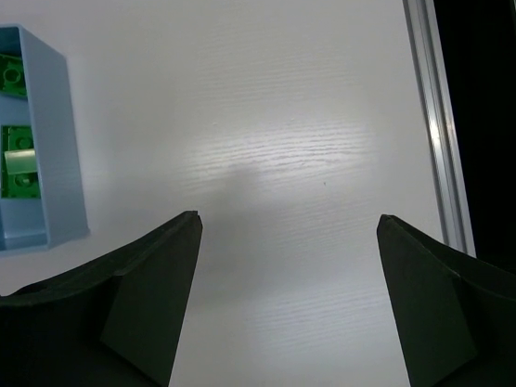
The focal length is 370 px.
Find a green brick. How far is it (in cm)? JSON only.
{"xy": [6, 75], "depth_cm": 31.1}
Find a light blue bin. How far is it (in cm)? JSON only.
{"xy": [23, 225], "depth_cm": 32.3}
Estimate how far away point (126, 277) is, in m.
0.08
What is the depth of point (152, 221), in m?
0.34
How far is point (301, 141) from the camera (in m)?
0.36
